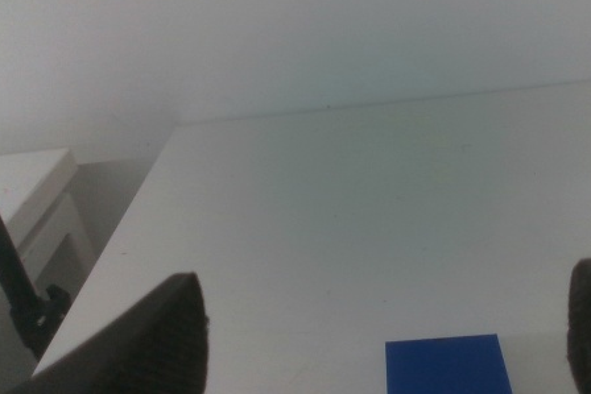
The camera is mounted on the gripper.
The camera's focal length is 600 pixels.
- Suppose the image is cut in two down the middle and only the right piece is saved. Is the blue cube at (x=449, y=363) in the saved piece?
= yes
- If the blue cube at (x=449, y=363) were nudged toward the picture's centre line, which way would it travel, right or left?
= left
